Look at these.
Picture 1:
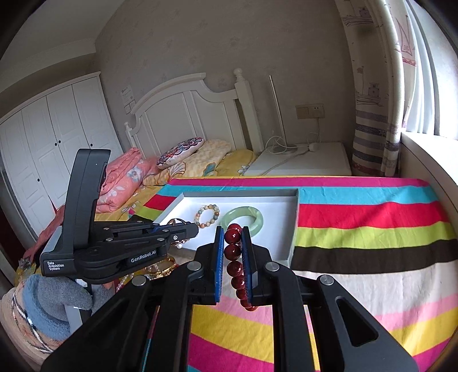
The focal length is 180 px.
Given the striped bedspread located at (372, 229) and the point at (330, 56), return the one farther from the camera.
The point at (330, 56) lies farther out.
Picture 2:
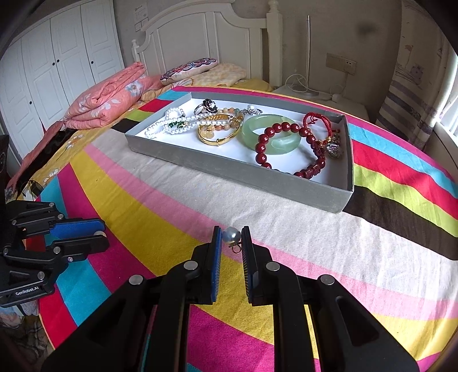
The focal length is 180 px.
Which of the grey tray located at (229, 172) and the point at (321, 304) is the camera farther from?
I'd go with the grey tray located at (229, 172).
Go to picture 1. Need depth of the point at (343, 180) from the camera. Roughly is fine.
Looks like 35 cm.
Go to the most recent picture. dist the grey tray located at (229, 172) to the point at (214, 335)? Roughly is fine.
14 cm or so.
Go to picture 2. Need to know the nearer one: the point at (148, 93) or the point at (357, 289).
The point at (357, 289), I think.
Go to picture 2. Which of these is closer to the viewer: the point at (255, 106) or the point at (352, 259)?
The point at (352, 259), it seems.
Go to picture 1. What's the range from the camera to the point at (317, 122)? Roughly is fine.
93 cm or so.
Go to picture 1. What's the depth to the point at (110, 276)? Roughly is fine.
Looks like 9 cm.
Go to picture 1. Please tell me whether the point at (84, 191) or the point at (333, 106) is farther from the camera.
The point at (333, 106) is the more distant one.
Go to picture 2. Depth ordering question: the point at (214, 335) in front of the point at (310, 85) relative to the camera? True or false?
True.
